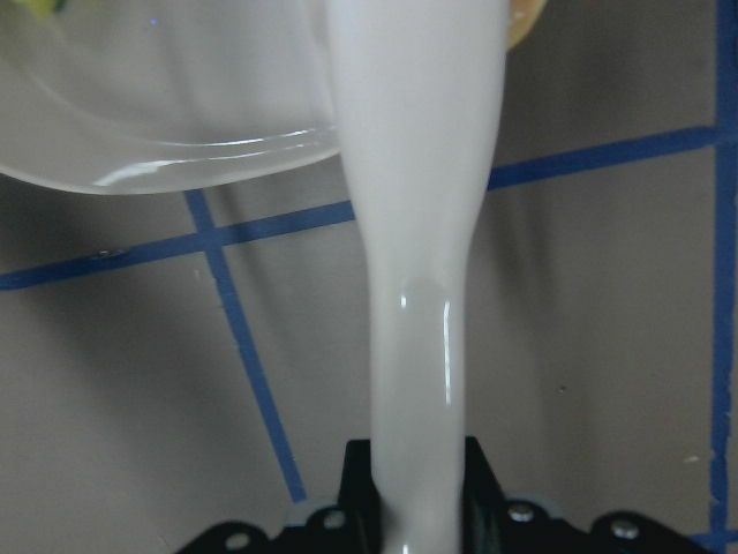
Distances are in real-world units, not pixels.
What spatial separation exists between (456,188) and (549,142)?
129 mm

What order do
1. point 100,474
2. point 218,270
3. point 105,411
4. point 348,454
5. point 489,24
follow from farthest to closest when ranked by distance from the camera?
point 100,474
point 105,411
point 218,270
point 348,454
point 489,24

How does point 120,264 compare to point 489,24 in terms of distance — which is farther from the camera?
point 120,264

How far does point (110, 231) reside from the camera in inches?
10.67

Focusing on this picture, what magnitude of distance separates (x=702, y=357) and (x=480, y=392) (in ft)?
0.366

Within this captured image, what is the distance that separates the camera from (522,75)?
22.5 centimetres

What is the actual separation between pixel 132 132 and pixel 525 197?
0.602 feet

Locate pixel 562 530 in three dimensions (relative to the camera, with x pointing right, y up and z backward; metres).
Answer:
(0.039, -0.051, -0.109)

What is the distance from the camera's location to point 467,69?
11.9cm

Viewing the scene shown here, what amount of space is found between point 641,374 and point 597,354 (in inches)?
1.01

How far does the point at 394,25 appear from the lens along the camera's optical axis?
11.6 cm

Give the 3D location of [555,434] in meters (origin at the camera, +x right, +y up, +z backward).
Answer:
(0.101, -0.085, -0.293)

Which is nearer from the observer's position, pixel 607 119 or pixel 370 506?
pixel 370 506

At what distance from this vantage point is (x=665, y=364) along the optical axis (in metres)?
0.270

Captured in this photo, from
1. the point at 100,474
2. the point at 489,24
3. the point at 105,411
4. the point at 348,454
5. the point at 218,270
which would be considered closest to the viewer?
the point at 489,24

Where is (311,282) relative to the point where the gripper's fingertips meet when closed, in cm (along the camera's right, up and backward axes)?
(-4.2, 5.6, -11.1)

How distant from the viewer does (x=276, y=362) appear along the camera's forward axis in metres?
0.292

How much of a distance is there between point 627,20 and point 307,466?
0.278 meters

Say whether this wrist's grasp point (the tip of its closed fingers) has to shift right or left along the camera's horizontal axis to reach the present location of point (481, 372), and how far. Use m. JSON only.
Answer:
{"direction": "right", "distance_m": 0.046}

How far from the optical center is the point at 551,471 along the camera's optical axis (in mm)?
303

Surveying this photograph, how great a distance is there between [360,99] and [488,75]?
0.030 meters

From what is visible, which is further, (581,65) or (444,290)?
(581,65)

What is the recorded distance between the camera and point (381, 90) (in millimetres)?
120

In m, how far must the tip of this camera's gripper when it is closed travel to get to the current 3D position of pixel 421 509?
0.028

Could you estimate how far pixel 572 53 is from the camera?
219 mm

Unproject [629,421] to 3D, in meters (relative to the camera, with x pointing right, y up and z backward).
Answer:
(0.138, -0.076, -0.285)

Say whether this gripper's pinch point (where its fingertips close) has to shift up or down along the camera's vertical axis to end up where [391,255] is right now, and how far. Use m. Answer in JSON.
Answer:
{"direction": "up", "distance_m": 0.063}
